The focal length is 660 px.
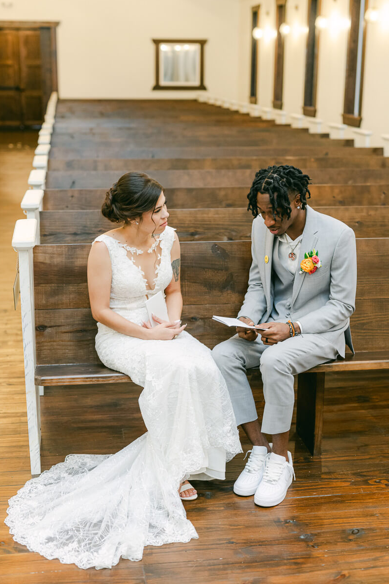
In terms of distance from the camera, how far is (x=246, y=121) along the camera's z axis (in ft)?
25.7

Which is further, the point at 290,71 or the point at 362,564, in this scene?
the point at 290,71

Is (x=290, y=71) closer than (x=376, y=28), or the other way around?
(x=376, y=28)

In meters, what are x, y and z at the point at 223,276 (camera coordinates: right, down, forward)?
(0.12, -0.07, 2.75)

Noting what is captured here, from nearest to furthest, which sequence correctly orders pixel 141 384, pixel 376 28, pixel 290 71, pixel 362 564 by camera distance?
pixel 362 564 < pixel 141 384 < pixel 376 28 < pixel 290 71

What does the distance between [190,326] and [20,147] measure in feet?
36.1

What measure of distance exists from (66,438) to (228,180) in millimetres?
1997

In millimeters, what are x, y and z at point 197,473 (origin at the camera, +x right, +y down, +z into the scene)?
(11, 654, 2359)

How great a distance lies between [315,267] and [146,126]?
5.37 meters

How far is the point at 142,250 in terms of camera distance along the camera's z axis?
2.48 meters

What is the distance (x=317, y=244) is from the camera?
7.78 feet

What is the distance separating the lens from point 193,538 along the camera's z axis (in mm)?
2072

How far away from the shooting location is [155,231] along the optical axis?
2.43 meters

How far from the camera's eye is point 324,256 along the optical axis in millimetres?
2371

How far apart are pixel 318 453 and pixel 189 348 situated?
2.39 ft

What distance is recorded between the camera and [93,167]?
4.36 metres

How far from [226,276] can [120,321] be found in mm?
562

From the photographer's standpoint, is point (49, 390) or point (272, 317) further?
point (49, 390)

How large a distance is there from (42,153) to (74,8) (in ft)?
34.1

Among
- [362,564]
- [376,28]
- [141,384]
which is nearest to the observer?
[362,564]

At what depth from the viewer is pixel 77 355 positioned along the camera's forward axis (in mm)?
2616

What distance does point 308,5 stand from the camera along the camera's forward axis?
8.76 meters

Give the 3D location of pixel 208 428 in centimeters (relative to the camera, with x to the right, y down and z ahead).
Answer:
(5, 47, 228)
